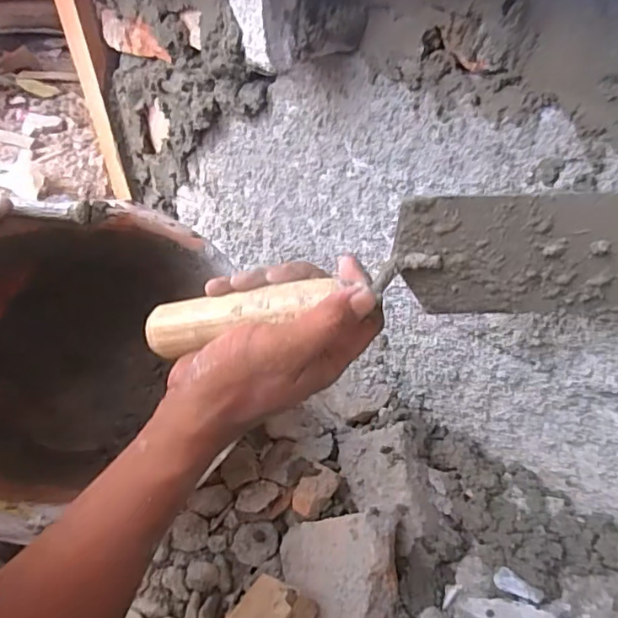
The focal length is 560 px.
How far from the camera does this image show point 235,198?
59.3 cm

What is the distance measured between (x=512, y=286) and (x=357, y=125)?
0.177 m

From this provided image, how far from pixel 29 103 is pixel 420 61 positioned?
1500 mm

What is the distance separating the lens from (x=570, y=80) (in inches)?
11.75

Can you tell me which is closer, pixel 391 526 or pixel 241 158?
pixel 391 526

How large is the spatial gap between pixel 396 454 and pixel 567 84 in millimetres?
324

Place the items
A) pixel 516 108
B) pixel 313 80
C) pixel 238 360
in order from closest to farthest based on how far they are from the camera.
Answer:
1. pixel 238 360
2. pixel 516 108
3. pixel 313 80

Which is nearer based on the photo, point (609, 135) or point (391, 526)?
point (609, 135)

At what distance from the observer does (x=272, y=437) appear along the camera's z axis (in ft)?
1.863

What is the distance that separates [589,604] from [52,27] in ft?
6.705

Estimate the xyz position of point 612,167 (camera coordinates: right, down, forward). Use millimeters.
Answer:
(169, -79, 307)

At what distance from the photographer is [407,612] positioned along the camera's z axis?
44.2 centimetres

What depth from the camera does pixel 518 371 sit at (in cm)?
43.6

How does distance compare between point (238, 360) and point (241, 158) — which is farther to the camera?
point (241, 158)

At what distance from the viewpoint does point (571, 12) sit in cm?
27.9

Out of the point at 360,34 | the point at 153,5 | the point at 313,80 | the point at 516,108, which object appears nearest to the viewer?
the point at 516,108

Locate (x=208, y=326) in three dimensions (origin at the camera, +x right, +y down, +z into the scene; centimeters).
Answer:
(-5.9, 1.0, 33.2)

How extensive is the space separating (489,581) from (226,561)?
23.1 centimetres

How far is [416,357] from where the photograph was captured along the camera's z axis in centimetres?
51.3

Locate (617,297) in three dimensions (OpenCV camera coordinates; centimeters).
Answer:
(17.2, -0.7, 30.8)

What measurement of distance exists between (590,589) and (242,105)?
0.471 m

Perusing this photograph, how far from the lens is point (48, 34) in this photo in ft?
5.889

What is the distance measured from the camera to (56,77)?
65.01 inches
